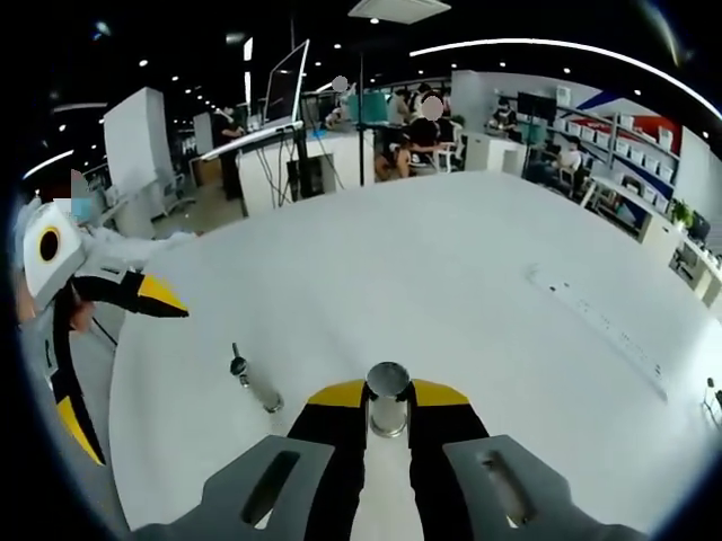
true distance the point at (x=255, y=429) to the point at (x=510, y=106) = 4.8 m
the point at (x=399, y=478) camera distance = 0.1 m
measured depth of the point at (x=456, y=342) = 0.2 m
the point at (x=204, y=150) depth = 3.1 m
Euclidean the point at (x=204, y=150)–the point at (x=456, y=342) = 4.9 m
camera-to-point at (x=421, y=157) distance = 2.0 m
